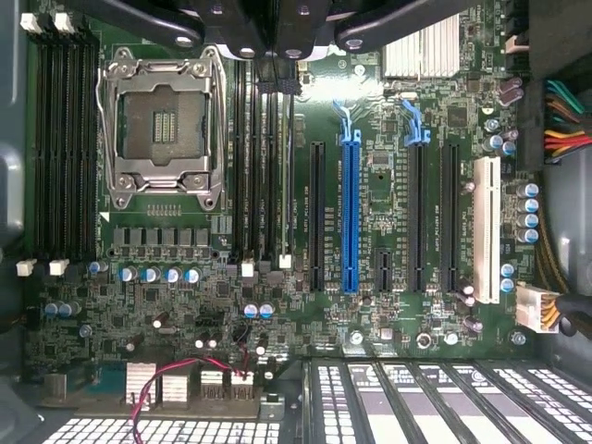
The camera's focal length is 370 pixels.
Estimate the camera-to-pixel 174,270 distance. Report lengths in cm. 22.0 cm
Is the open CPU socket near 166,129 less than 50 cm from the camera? yes
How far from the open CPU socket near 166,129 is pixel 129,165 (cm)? 3.2 cm
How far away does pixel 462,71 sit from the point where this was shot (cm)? 22.5 cm
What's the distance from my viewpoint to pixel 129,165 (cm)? 22.1 cm
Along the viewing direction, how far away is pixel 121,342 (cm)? 22.9 cm
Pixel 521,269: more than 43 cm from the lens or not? no
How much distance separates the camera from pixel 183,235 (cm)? 22.2 cm
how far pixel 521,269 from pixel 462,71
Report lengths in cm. 12.8 cm
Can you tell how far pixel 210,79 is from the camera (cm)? 22.5 cm
